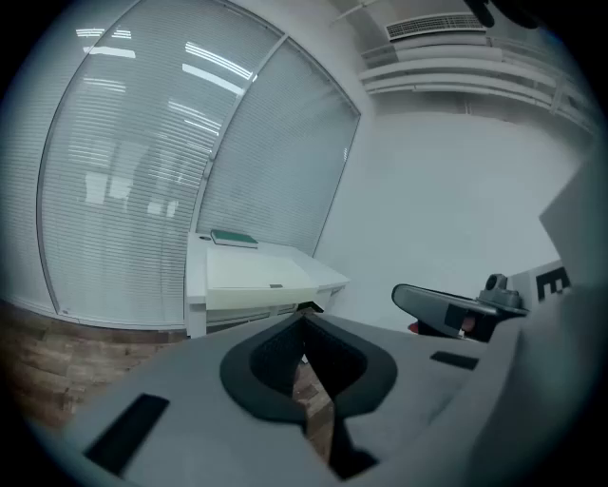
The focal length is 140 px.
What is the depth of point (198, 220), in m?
0.731
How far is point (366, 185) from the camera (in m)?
1.201
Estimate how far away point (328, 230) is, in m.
1.414
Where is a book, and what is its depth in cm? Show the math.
Location: (234, 238)
Endpoints: (210, 236), (256, 241)
Size in pixels = sqrt((256 - 210)^2 + (241 - 236)^2) = 46 px
Physical size: about 26.4 cm
Distance = focal length * physical size / size in pixels = 140 * 26.4 / 46 = 80.3 cm
